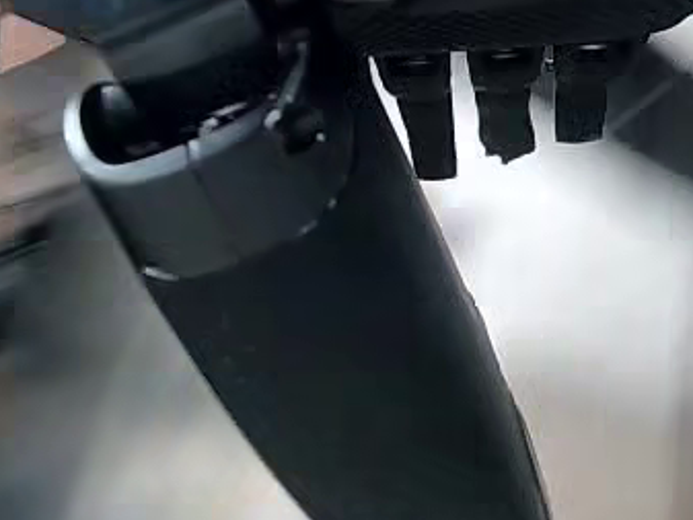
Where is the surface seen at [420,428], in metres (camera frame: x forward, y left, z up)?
(0.078, -0.009, -0.021)

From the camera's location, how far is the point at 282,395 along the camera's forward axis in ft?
0.233

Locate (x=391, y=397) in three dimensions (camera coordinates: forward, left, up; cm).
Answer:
(7.5, -0.6, -1.6)

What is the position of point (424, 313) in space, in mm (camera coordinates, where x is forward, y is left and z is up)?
(73, -9, -6)

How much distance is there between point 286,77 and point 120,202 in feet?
0.060

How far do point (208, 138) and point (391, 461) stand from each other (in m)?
0.047

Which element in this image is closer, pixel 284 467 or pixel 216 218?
pixel 216 218

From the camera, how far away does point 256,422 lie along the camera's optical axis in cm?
7.4

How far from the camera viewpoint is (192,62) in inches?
2.23

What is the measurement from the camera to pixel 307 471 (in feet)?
0.264

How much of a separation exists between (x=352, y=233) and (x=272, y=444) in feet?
0.096

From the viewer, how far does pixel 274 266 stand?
63 millimetres

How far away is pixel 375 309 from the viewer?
0.069 meters

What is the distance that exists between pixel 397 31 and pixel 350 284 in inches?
1.05

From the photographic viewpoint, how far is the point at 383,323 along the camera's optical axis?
0.070 metres

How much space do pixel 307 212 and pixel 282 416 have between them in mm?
26

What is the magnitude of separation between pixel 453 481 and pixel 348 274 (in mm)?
36

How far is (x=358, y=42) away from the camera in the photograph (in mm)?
62

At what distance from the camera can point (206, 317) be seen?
0.207ft
